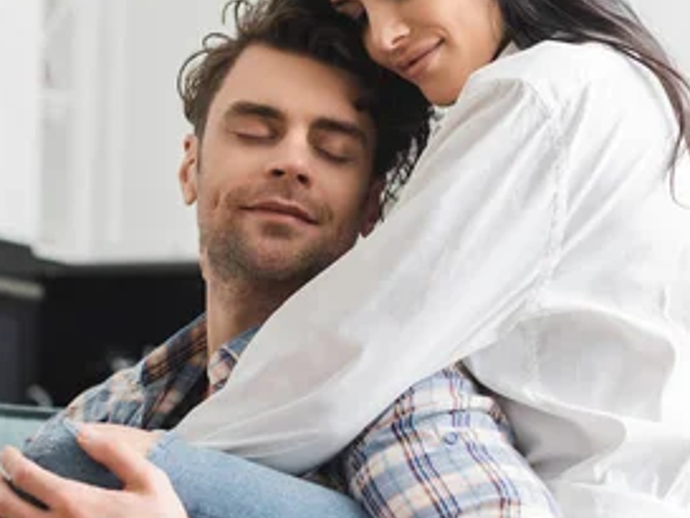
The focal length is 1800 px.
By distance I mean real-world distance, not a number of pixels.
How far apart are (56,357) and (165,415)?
4.87 m

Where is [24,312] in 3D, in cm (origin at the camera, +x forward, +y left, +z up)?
(512, 89, -15)

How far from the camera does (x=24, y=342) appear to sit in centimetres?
518

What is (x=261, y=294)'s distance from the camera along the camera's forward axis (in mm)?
1659

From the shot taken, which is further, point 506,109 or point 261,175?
point 261,175

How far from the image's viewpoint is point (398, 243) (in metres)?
1.31

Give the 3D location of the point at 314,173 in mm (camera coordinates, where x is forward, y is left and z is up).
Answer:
(1669, 28, 79)

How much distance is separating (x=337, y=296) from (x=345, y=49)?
50cm

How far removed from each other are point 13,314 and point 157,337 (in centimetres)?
118

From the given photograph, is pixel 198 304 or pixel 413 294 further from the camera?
pixel 198 304

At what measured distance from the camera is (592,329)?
133cm

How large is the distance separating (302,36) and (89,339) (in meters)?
4.68

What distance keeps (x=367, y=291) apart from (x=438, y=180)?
10cm

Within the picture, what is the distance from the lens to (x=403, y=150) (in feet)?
5.90

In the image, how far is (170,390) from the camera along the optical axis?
5.43 ft

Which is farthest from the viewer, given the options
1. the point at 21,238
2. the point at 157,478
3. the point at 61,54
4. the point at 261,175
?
the point at 61,54

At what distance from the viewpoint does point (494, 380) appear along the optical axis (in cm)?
136

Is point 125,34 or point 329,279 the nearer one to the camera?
point 329,279

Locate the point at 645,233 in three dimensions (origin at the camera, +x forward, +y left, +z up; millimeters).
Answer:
(1362, -229, 19)

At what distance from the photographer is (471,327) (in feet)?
4.28

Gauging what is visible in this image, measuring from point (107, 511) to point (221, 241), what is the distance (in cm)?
55

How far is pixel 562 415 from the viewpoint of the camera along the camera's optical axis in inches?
51.8

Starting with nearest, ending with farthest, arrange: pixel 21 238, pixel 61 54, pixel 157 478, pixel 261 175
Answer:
pixel 157 478
pixel 261 175
pixel 21 238
pixel 61 54
